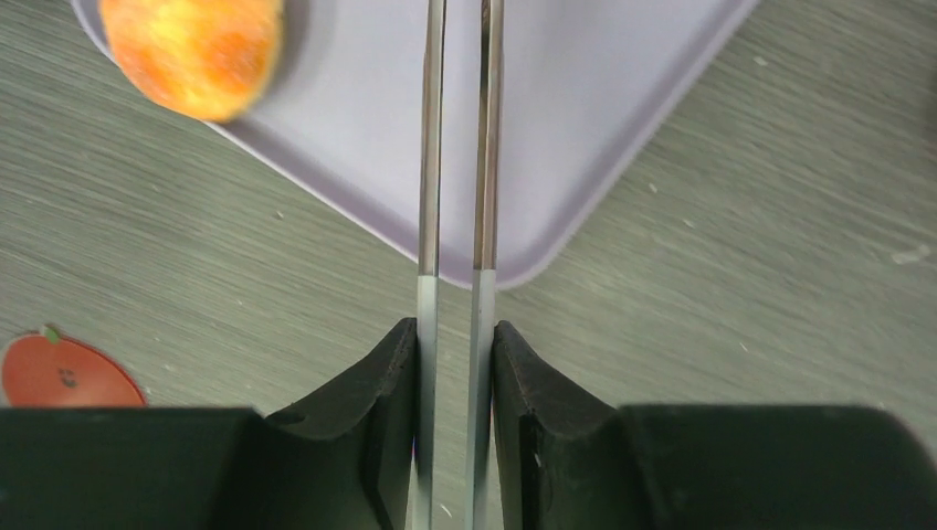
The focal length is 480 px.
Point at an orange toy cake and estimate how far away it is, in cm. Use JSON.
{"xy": [193, 50], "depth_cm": 16.0}
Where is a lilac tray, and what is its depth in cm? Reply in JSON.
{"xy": [619, 99], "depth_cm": 18.3}
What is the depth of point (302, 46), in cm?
19.0
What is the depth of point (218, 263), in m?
0.231
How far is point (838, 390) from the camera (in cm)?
21.5
